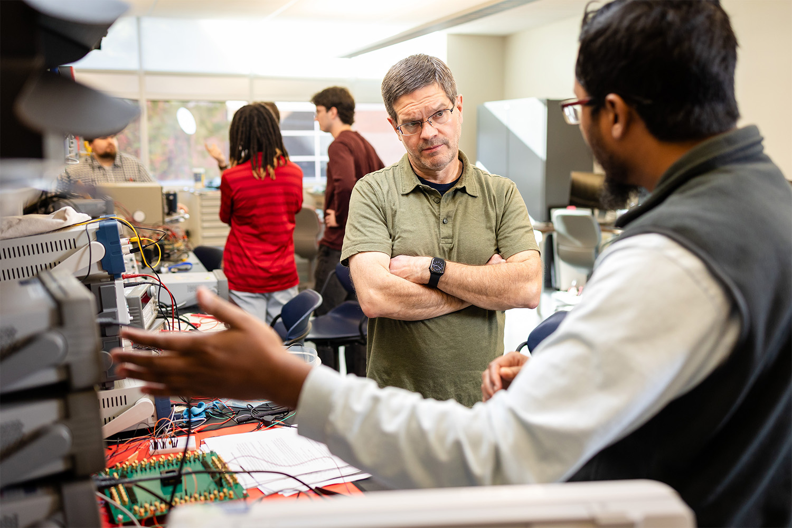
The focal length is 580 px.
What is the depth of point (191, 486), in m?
1.150
